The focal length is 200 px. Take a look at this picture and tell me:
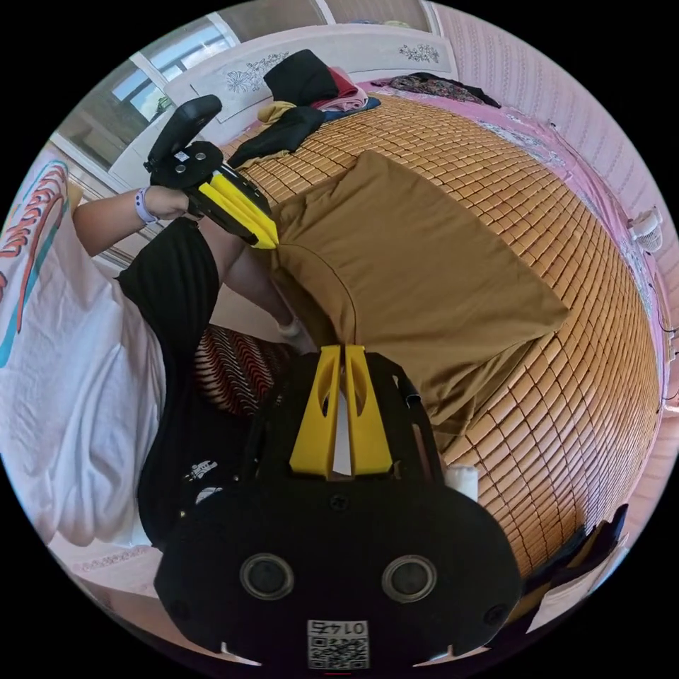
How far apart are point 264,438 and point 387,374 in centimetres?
6.1

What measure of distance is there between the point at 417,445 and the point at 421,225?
33.0 centimetres

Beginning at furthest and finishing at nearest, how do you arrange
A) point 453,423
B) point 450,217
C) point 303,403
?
point 450,217
point 453,423
point 303,403

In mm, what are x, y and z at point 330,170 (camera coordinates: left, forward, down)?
(22, 339, -391)

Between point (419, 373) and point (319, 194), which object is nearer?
point (419, 373)

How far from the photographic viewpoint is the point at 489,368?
0.214 metres

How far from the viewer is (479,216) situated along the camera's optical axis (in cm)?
26.0

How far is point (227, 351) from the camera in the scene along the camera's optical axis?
41.7 cm

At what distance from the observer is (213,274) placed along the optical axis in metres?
0.367

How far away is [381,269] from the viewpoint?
10.53 inches

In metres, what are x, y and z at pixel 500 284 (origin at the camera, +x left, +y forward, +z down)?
(-0.240, 0.233, -0.093)

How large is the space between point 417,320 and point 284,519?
0.246 m

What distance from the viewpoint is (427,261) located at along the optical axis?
258 millimetres

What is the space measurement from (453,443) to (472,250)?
282 mm

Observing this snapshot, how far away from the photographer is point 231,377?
378mm

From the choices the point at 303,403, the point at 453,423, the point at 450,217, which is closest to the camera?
the point at 303,403

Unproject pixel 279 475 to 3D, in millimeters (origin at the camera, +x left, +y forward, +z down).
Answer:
(19, 54, 41)

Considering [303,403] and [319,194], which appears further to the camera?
[319,194]

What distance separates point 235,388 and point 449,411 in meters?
0.376

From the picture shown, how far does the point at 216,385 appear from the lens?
0.332 meters

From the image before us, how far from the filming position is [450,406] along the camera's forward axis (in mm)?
208

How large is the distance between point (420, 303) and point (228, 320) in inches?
42.33
